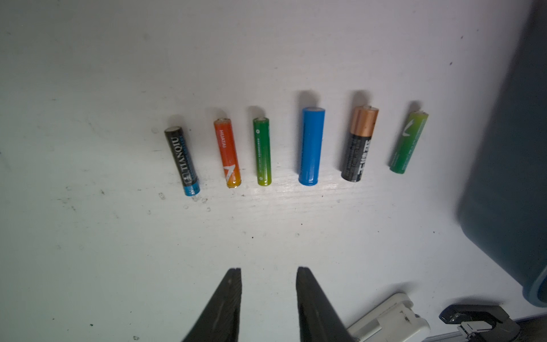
<question>how do i move the hand so it points straight at the white oblong case at (390, 320), left/right and up/down</question>
<answer>5.5 inches right / 6.3 inches down</answer>
<question>How far must I push the gripper forward so the fingertips line up with the white oblong case at (390, 320)?</question>
<answer>2.4 inches</answer>
